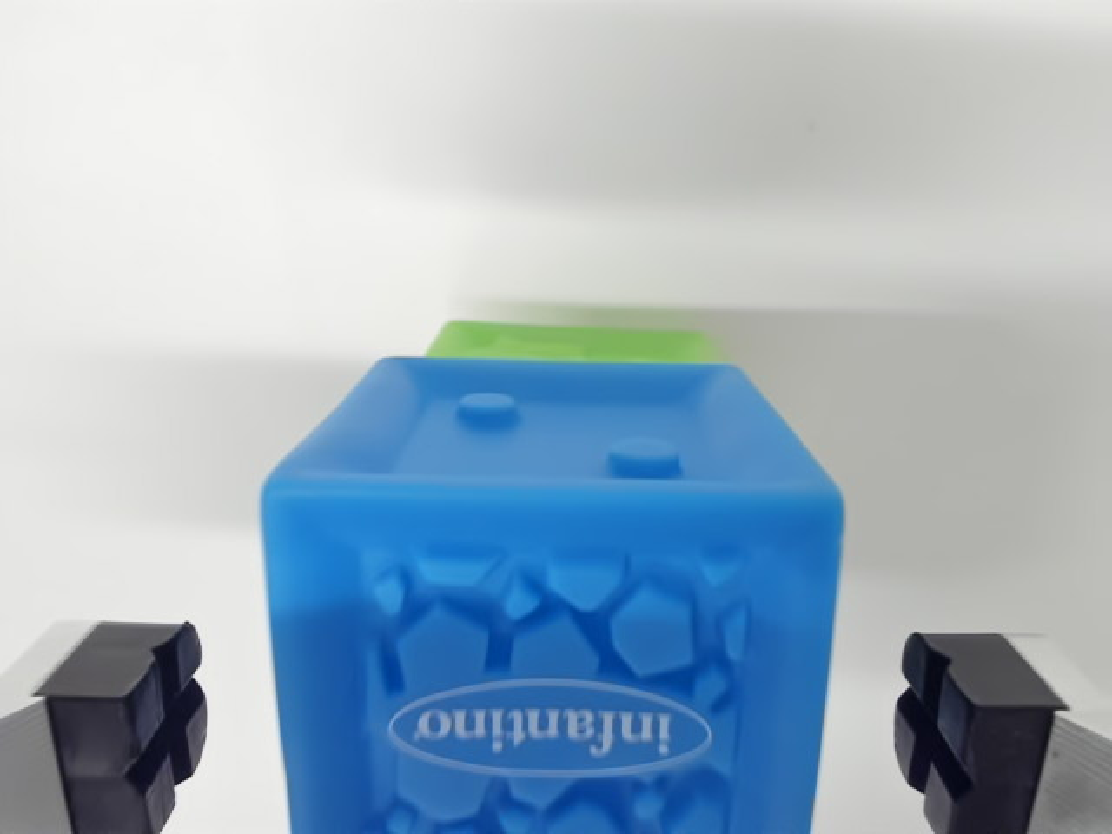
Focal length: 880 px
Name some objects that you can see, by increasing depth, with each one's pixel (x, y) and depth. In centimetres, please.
blue toy block: [506, 596], 8.3 cm
green toy block: [457, 339], 16.8 cm

